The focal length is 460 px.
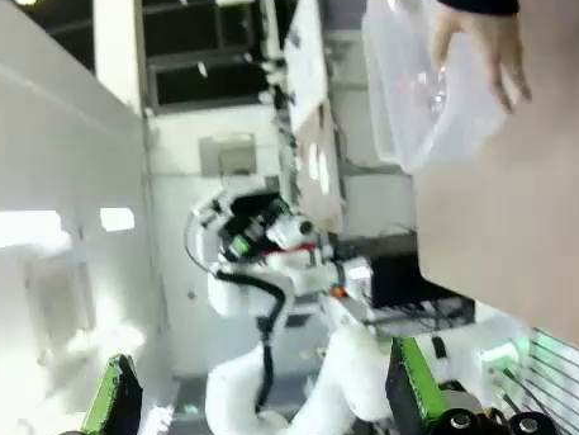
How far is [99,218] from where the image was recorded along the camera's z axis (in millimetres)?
4121

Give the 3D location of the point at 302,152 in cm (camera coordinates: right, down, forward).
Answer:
(7.5, -37.1, 264.1)

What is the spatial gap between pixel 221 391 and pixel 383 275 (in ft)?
4.137

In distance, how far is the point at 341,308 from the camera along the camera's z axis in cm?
242.3

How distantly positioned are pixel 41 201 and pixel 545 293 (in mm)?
3368

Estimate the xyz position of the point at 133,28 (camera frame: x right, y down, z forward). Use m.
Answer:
(-1.868, -2.355, 5.151)

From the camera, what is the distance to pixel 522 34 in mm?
575

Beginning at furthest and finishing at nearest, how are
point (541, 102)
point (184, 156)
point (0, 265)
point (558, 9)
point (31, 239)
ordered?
point (184, 156) → point (31, 239) → point (0, 265) → point (541, 102) → point (558, 9)

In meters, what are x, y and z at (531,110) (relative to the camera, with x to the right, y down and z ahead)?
(0.349, -0.155, 0.592)

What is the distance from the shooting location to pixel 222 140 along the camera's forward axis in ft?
18.709

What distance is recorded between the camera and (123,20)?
16.747 ft

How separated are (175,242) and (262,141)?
168.8cm

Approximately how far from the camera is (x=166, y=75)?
5.522 m

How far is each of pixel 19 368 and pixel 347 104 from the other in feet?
9.287

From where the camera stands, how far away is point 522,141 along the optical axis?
626mm

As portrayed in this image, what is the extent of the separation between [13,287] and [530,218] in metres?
2.968

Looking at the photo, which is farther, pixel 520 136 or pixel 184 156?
pixel 184 156

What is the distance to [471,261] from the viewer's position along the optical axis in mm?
832

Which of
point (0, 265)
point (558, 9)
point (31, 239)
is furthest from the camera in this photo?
point (31, 239)

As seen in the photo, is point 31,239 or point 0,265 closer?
point 0,265

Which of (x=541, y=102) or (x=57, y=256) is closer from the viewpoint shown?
(x=541, y=102)

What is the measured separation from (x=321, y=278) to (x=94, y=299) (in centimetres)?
256.5

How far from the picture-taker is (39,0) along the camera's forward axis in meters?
4.925
